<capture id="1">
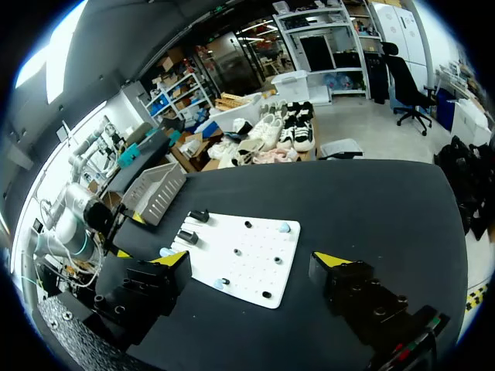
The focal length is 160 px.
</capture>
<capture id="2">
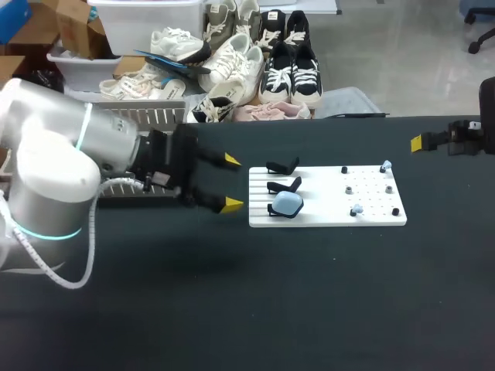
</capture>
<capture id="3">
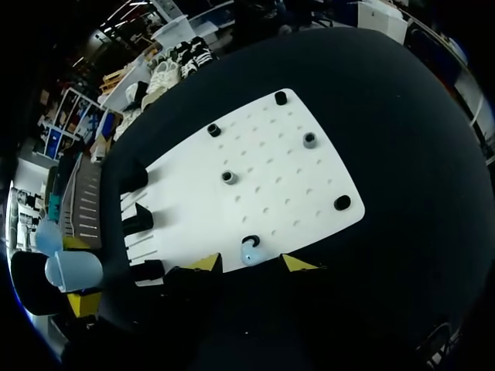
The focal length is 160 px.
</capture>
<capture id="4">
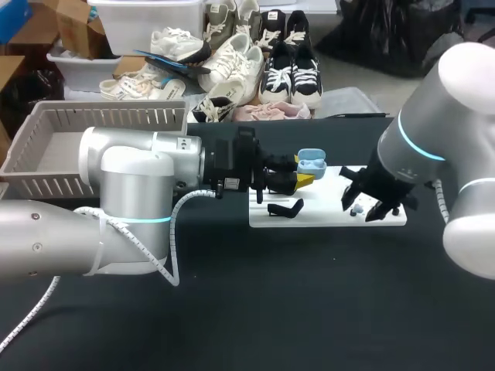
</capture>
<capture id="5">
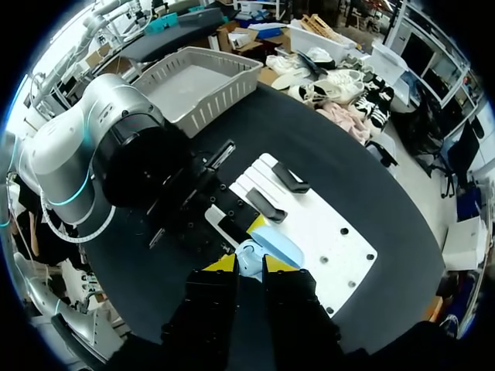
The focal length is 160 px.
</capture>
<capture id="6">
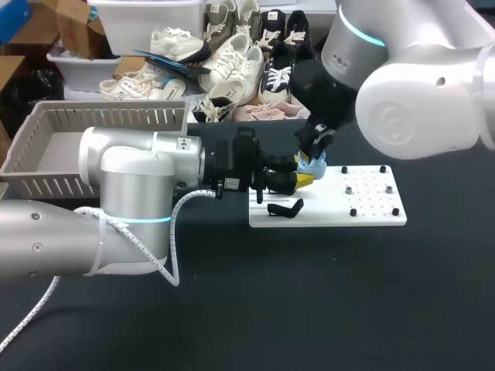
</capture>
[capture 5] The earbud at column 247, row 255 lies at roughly 0.109 metres from the camera.
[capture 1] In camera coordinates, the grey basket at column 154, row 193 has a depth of 0.463 metres.
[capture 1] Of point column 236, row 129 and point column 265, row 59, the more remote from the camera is point column 265, row 59.
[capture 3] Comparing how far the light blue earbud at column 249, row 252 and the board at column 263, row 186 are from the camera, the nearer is the light blue earbud.
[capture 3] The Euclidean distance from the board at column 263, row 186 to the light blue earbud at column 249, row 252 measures 0.060 metres.
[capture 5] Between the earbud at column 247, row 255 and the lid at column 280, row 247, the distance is 0.024 metres.
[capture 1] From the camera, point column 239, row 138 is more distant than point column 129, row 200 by 0.369 metres.
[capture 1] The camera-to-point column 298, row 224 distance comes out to 0.283 metres.
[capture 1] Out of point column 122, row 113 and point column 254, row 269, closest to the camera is point column 254, row 269.
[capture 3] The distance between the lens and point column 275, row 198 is 0.137 metres.
